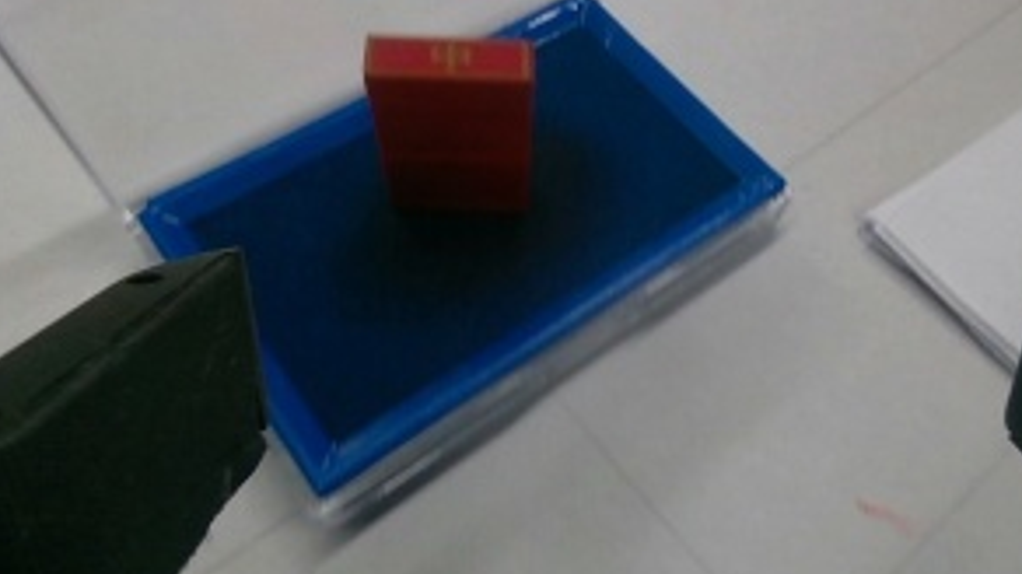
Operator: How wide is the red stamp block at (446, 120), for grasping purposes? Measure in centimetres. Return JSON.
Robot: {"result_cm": 3.2}
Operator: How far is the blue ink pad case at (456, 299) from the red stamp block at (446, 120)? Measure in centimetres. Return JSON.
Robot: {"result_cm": 3.9}
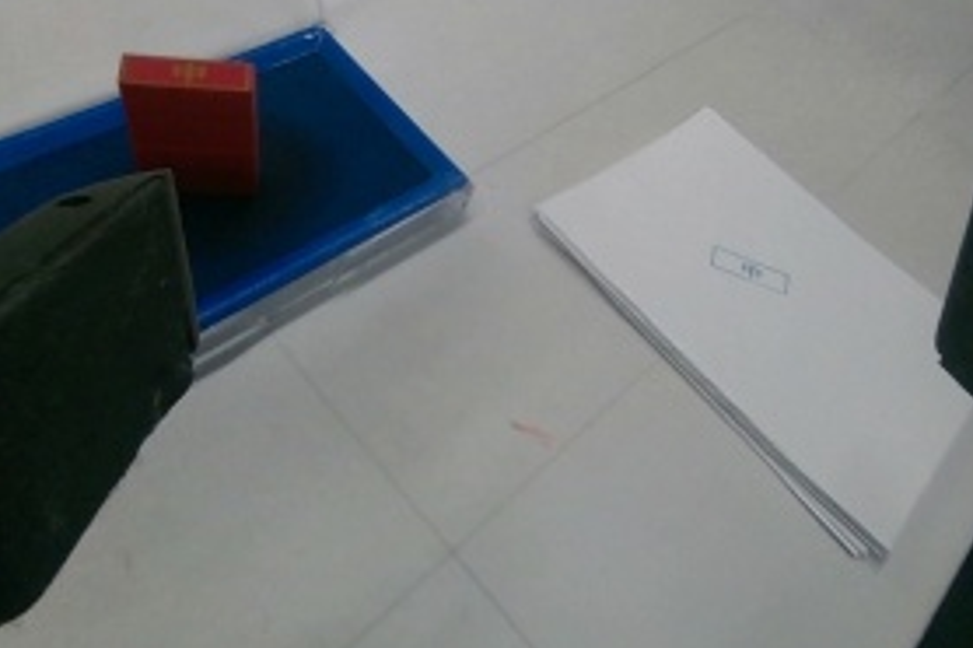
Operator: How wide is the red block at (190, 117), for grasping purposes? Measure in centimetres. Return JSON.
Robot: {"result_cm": 3.3}
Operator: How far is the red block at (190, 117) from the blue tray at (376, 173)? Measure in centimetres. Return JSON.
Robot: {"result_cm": 6.0}
